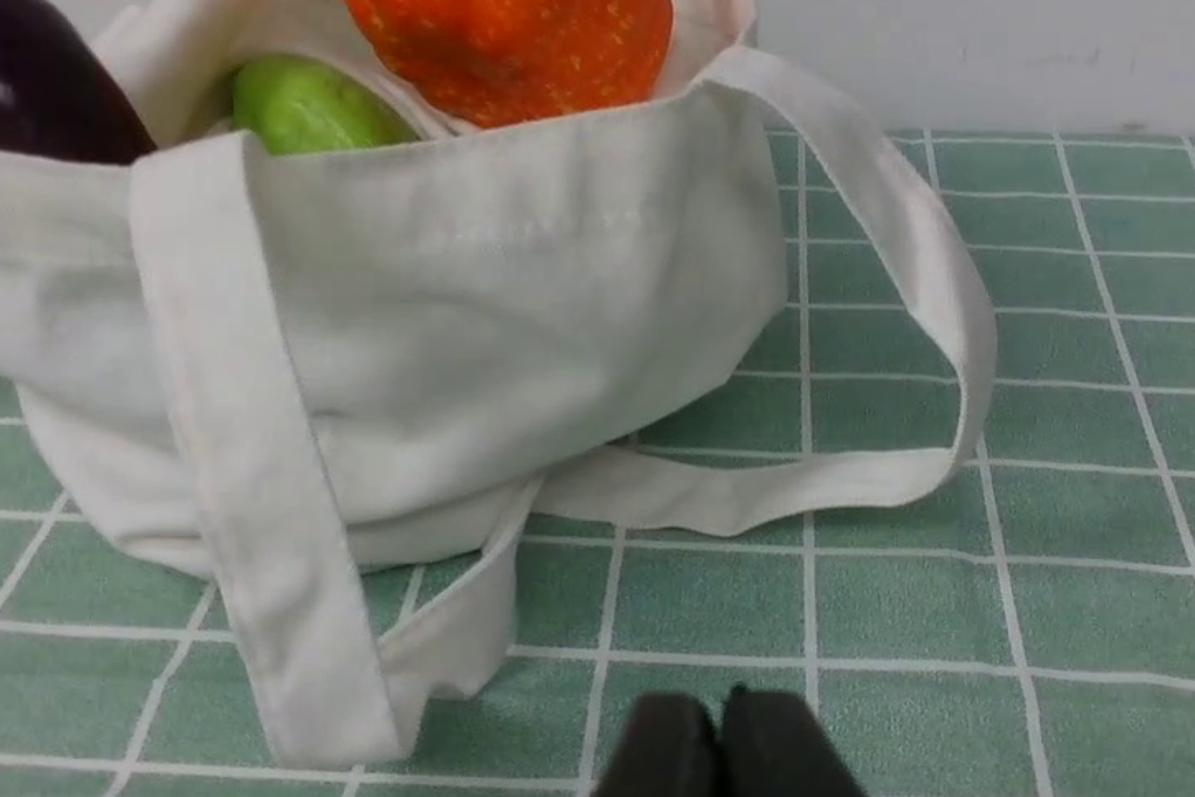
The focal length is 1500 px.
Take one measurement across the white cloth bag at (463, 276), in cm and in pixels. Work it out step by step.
Physical span ~ 18.9 cm
Opposite edges: (103, 534), (772, 57)
Apparent span = sqrt((772 - 103)**2 + (534 - 57)**2) = 822 px
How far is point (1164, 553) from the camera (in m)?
0.38
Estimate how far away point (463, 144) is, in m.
0.29
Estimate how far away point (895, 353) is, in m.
0.45
